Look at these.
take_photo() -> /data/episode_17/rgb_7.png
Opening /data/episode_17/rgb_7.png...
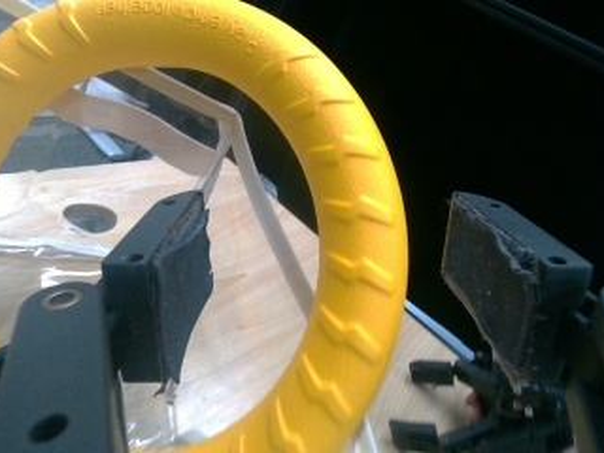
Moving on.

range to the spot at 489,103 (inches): 41.4
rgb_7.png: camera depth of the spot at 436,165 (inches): 45.8
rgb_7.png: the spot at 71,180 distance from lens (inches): 17.3
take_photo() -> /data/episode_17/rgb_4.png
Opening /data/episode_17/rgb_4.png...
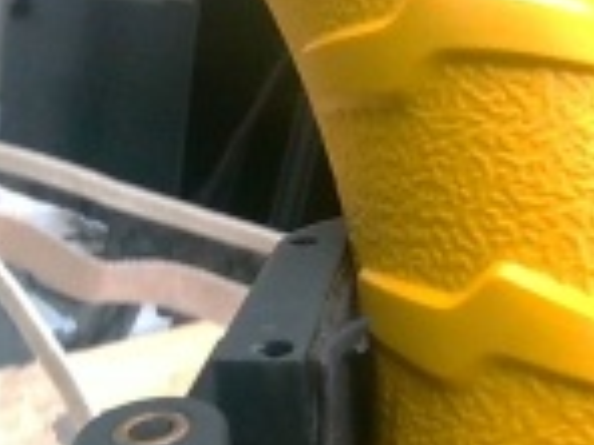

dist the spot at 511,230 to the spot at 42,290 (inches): 15.8
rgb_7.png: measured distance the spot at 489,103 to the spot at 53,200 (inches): 40.1
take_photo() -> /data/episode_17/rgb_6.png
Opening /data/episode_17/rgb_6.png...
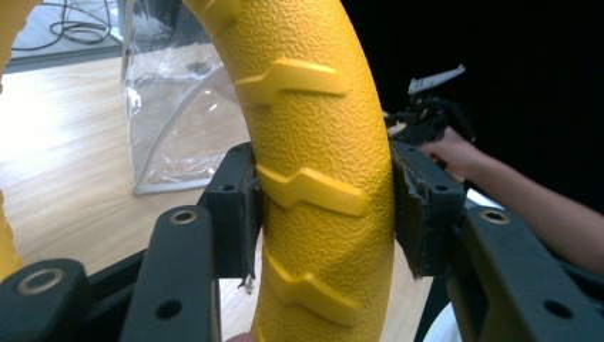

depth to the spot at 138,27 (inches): 16.3
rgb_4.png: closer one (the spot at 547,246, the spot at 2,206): spot at 547,246
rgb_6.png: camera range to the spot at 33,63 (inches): 56.6
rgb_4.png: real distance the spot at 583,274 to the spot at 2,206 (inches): 15.2
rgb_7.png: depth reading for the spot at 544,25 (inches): 36.9
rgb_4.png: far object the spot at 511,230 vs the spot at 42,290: spot at 42,290
